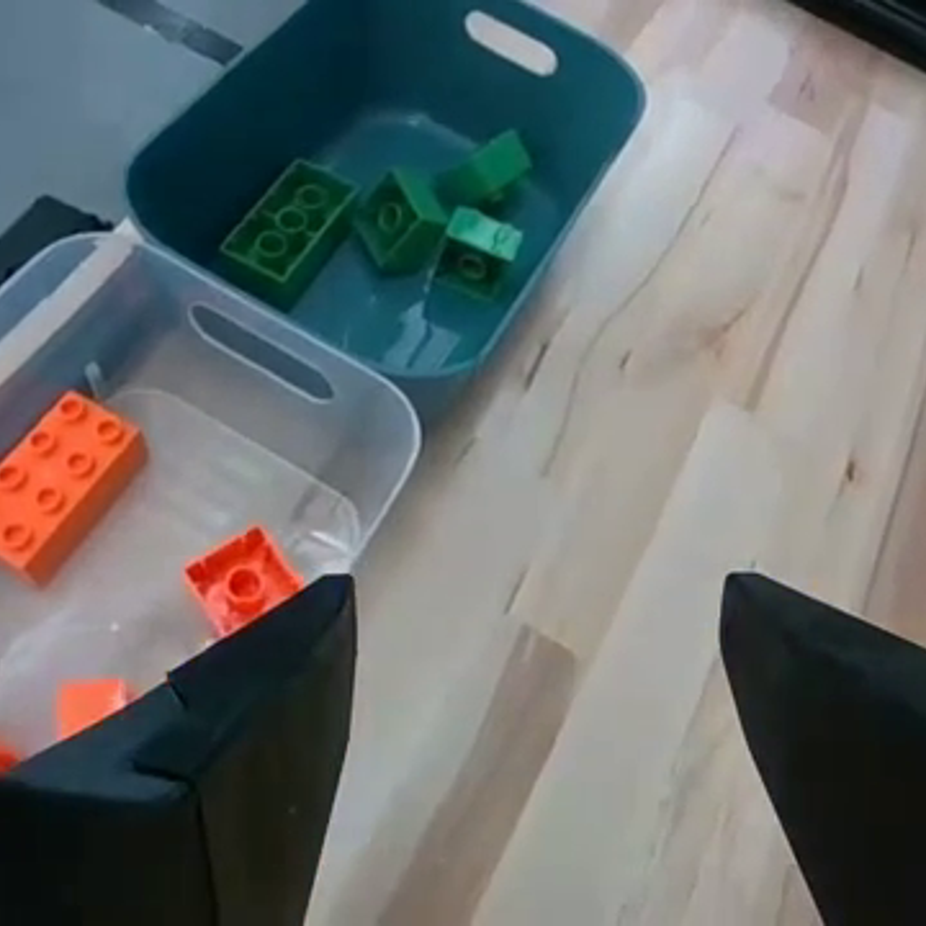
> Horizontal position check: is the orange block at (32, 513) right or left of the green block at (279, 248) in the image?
left
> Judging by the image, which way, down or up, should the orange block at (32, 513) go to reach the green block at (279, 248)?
up
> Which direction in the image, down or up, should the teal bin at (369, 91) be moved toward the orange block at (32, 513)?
down
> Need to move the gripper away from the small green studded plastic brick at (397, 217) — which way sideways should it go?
right
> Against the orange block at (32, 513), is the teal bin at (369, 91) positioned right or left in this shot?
right
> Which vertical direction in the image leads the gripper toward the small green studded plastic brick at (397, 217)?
up
